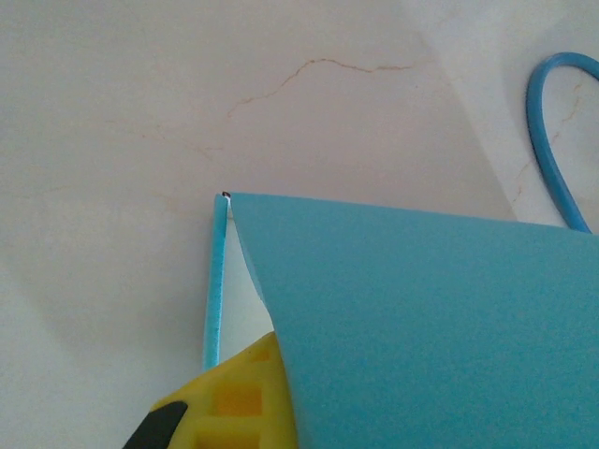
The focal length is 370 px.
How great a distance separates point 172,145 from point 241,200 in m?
0.04

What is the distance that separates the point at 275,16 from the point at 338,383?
21.0 centimetres

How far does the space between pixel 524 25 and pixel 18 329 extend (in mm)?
372

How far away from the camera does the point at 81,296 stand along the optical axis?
0.15m

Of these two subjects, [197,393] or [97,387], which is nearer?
[197,393]

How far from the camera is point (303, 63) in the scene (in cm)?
21.2

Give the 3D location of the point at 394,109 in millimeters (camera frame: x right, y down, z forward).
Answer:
(58, -70, 224)

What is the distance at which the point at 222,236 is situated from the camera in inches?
6.85

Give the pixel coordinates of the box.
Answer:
(421, 318)

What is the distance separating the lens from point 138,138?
0.17 metres

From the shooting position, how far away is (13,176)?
0.504ft

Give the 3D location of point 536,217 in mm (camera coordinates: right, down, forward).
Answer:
(155, -4, 239)

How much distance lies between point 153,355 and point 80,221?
6.6 cm

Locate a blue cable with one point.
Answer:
(535, 122)

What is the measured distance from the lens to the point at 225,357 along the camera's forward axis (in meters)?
0.16

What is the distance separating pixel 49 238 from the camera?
0.15 m

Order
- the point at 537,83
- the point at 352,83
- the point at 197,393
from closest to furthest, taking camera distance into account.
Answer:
the point at 197,393, the point at 352,83, the point at 537,83

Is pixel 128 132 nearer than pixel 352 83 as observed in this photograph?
Yes

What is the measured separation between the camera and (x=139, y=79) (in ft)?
0.59
